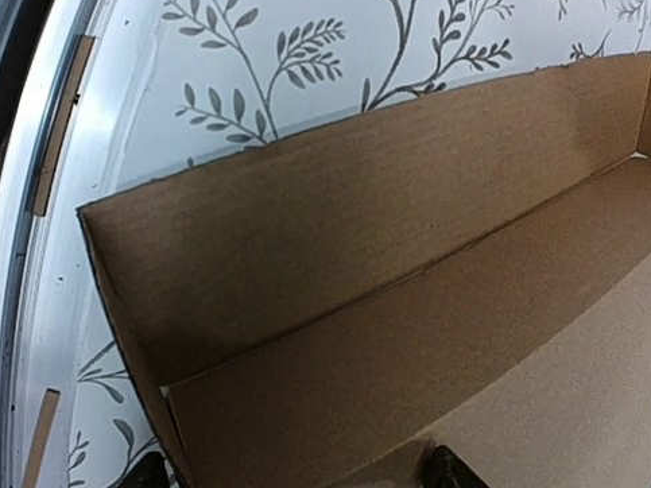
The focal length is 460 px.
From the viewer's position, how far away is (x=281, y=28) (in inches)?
4.77

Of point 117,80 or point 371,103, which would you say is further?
point 371,103

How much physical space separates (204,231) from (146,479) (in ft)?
0.207

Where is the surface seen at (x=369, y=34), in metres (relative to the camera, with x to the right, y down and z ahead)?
(0.015, -0.065, 0.134)

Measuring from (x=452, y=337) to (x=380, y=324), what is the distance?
0.86 inches

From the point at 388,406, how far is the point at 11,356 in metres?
0.117

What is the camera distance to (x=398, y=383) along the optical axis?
0.346 ft

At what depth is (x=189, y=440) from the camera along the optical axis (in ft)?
0.334

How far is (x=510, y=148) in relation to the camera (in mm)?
160

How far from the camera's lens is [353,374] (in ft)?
0.370

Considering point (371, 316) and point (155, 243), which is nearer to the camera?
point (155, 243)

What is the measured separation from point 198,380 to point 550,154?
0.156 meters

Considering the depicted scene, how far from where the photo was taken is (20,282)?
11.9cm

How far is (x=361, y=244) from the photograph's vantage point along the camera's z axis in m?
0.139

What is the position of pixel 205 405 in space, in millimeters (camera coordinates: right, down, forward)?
(-31, 42, 113)

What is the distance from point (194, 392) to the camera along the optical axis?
0.389 feet

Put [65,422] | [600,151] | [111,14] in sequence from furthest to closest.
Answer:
[600,151], [65,422], [111,14]

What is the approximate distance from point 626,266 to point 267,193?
111 mm

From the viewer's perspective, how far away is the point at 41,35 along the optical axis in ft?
0.337

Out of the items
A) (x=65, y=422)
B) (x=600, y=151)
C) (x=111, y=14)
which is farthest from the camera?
(x=600, y=151)

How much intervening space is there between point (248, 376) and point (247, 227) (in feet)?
0.134

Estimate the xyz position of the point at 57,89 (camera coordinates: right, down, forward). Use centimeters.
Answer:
(-7.5, -4.4, 11.0)

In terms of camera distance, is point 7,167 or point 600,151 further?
point 600,151
